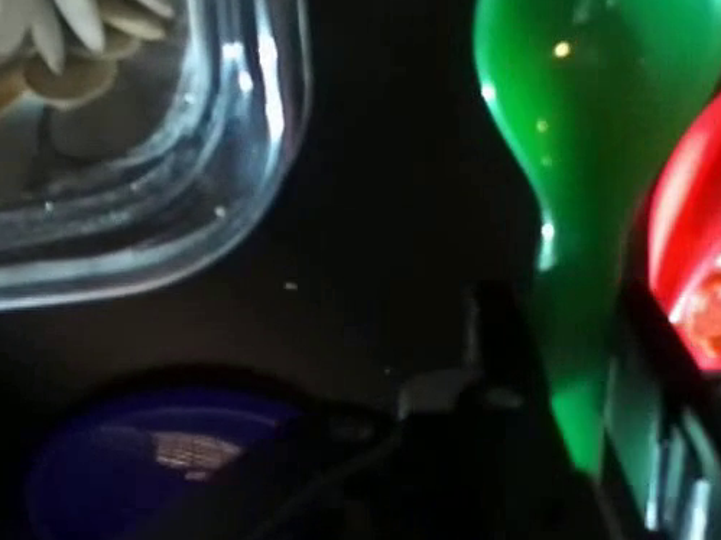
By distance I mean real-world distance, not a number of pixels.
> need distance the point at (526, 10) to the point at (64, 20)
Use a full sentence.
The real-world distance between the point at (526, 10) and the point at (64, 20) is approximately 6.3cm.
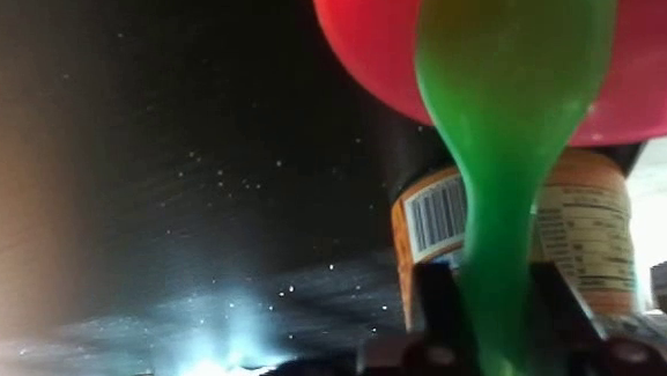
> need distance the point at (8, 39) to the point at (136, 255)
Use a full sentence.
The real-world distance between the point at (8, 39) and the point at (136, 255) is approximately 14.0cm.
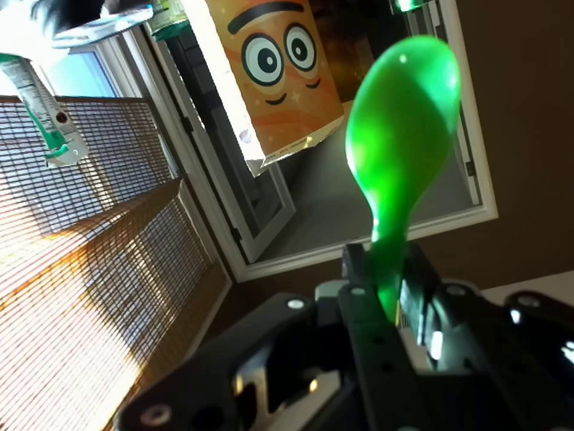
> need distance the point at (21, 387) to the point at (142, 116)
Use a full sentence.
The real-world distance between the point at (21, 387) and the point at (142, 116) is approximately 111.8cm.
